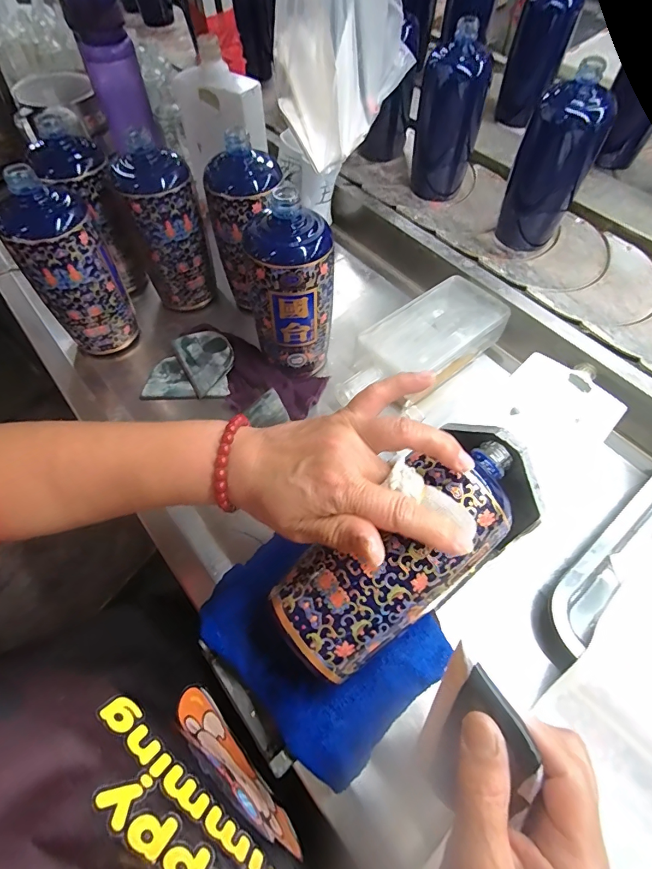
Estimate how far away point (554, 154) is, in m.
0.484
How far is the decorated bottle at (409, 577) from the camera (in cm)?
28.4
